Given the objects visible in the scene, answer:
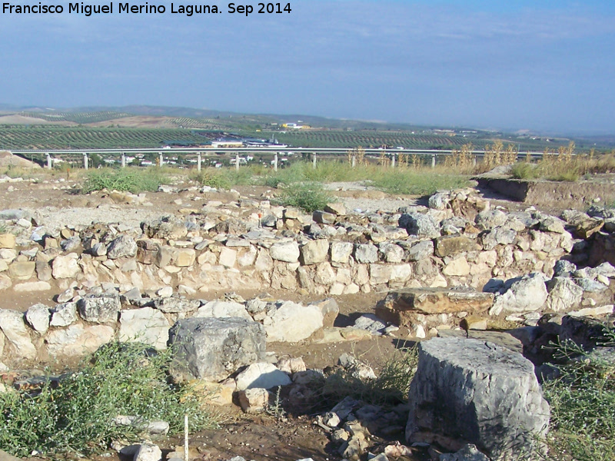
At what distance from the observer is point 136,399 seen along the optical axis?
3.24 m

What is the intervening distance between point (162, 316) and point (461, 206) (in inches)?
272

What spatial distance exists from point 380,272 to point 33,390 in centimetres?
432

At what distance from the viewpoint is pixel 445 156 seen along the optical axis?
19969 millimetres

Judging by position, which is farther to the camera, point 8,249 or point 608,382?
point 8,249

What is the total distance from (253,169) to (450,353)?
1436 centimetres

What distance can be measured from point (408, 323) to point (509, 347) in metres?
1.72

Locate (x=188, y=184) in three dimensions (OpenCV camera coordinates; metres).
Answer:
(-2.76, -1.08, 13.57)

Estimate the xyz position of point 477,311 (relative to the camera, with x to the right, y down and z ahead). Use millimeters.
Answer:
(1699, 809, 5820)

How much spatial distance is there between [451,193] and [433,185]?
249 cm

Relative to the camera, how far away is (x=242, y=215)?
9.06 meters

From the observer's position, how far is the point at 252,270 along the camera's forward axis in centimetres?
671

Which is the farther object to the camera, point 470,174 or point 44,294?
point 470,174

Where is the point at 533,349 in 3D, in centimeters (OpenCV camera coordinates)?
(193, 101, 497)

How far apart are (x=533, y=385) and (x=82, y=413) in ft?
7.57

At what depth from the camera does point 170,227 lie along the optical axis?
21.7 feet

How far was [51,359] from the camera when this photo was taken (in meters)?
4.65

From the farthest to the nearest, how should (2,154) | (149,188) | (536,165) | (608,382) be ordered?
(2,154) → (536,165) → (149,188) → (608,382)

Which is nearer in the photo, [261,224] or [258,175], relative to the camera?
[261,224]

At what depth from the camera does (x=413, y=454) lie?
3.05 meters

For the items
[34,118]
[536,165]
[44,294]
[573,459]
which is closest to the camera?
[573,459]

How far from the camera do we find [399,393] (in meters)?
3.79

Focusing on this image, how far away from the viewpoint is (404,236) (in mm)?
7500
